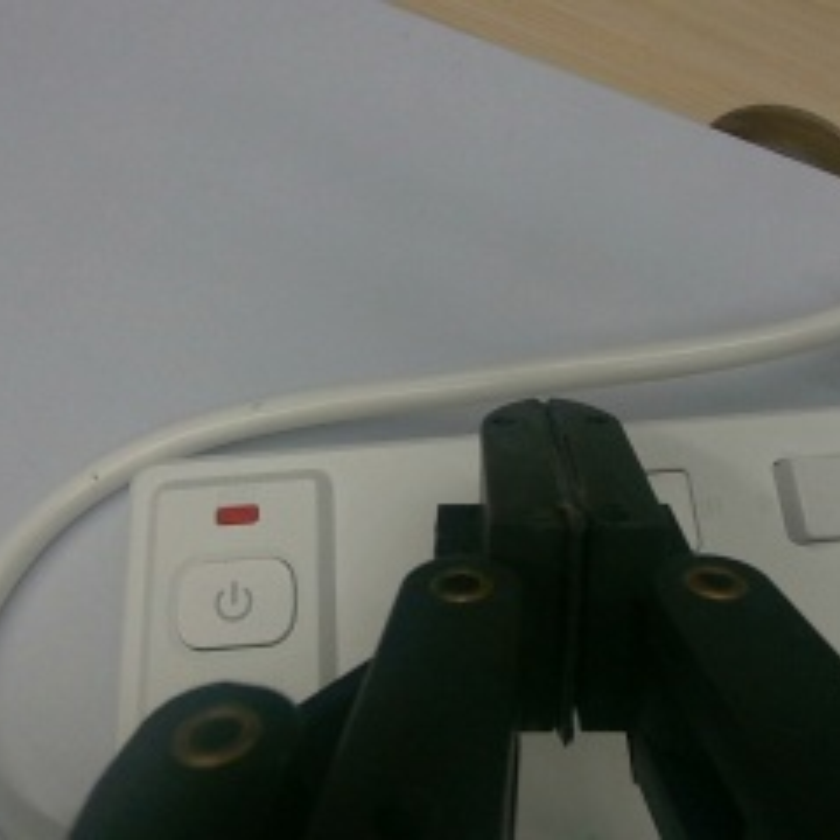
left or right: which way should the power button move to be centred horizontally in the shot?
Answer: right
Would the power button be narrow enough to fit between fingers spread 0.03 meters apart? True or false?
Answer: true
